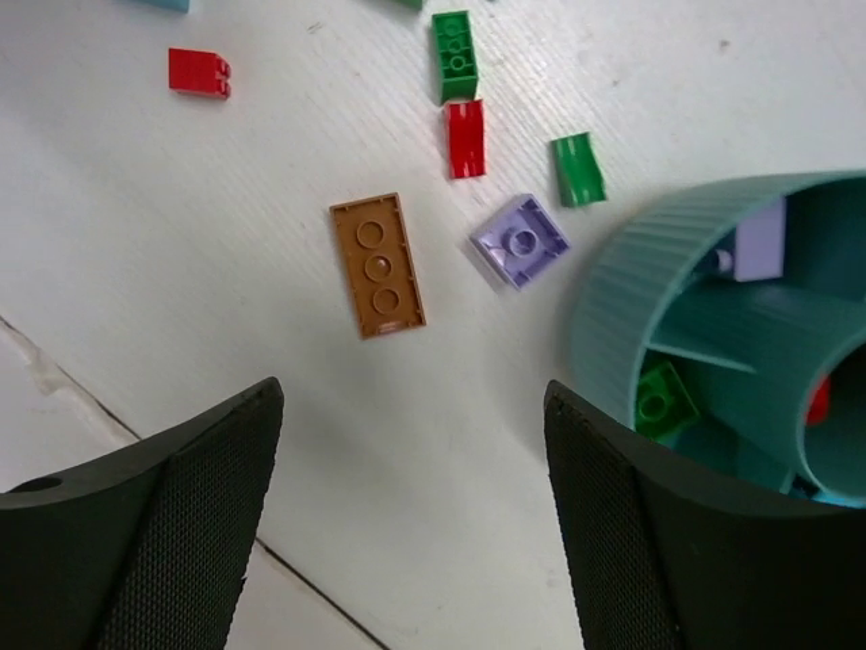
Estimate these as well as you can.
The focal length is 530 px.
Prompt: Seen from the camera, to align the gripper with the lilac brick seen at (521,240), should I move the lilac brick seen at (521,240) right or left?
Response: left

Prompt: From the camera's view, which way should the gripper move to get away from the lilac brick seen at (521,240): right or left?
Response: left

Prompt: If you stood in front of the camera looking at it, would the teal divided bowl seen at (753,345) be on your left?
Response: yes

